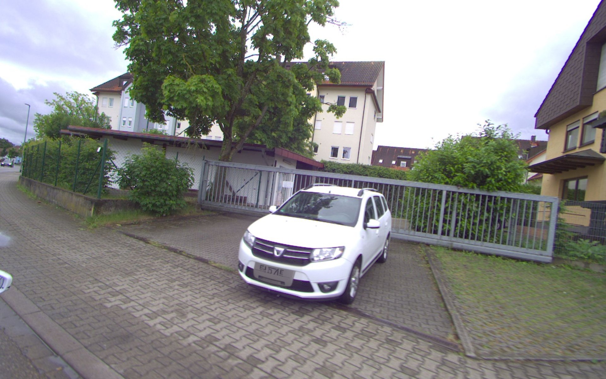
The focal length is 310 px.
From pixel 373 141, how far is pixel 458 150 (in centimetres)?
3152

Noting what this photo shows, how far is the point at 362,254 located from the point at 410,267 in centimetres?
276

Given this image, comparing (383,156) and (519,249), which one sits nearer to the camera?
(519,249)

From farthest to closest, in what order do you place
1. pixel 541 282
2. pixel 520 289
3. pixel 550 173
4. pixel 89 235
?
pixel 550 173
pixel 89 235
pixel 541 282
pixel 520 289

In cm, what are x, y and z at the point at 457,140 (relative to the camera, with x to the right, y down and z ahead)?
(464, -168, 943)

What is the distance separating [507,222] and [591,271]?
2096mm

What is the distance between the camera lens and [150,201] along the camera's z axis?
8.53m

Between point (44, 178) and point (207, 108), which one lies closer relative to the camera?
point (207, 108)

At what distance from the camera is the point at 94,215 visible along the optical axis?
8213 mm

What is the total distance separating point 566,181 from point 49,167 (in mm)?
24469

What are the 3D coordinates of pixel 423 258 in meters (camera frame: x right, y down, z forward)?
(2.86, 1.39, 7.47)

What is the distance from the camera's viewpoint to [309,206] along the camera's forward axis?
245 inches

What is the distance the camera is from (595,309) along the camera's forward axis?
5017 mm

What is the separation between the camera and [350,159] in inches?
1364

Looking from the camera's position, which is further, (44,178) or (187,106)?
(44,178)

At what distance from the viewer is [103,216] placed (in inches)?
328

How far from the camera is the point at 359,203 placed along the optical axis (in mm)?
5471

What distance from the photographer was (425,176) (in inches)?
371

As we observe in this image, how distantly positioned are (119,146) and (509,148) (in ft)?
62.4

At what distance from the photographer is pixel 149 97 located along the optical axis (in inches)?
421

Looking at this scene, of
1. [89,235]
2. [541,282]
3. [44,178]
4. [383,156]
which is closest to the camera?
[541,282]

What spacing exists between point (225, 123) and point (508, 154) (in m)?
8.79

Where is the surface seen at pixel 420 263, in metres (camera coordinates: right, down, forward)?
(2.58, 1.39, 6.91)
